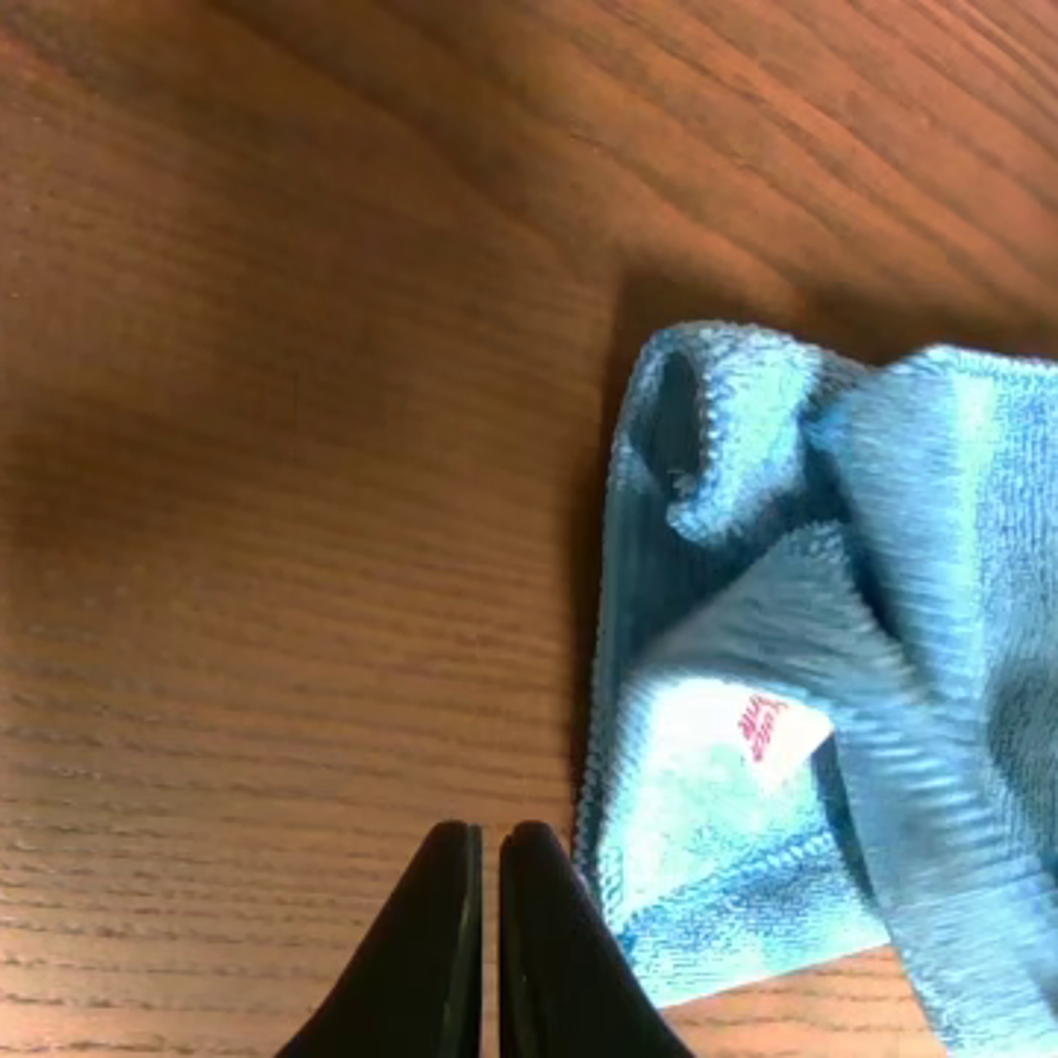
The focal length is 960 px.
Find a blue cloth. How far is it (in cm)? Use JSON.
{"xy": [903, 559], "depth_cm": 15.1}
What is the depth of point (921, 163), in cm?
21.1
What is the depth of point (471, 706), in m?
0.170
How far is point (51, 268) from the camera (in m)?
0.134
